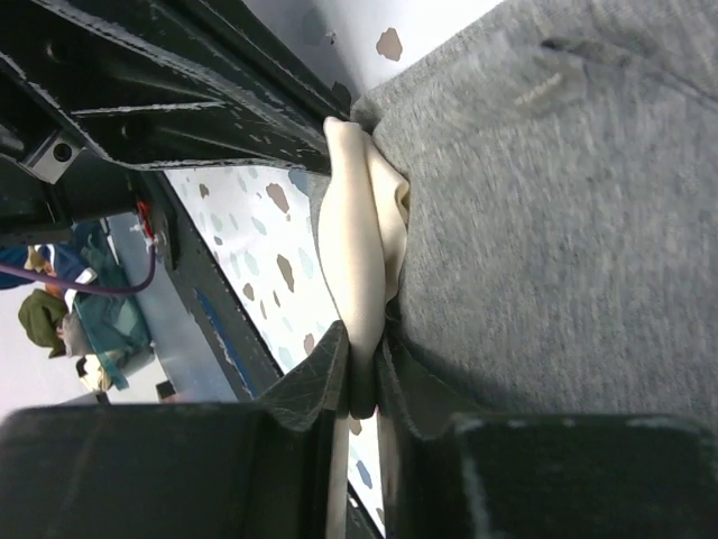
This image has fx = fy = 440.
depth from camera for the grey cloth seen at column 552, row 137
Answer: 77 millimetres.
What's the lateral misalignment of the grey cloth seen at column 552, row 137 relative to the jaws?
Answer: Right 34 millimetres.
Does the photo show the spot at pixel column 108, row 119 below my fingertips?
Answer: No.
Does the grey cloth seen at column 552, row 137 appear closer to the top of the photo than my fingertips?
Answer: Yes.
